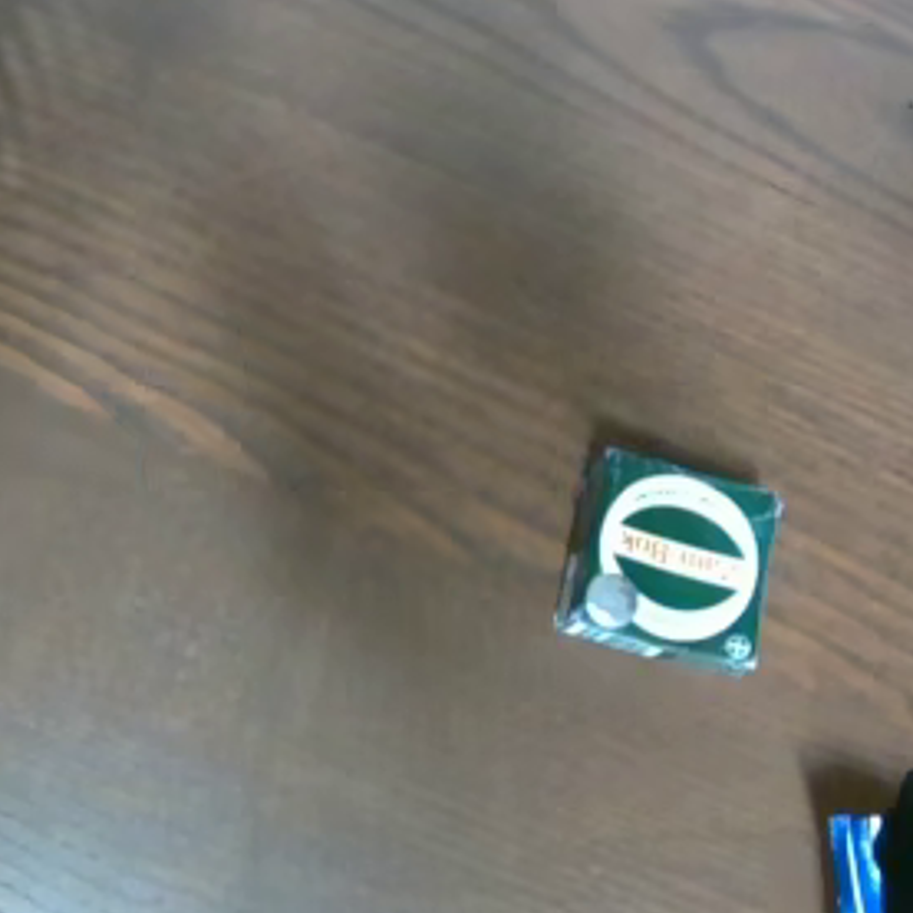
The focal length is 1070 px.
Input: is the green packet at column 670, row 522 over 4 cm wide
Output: yes
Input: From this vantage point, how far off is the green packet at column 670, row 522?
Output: The green packet at column 670, row 522 sits about 14.2 in away.
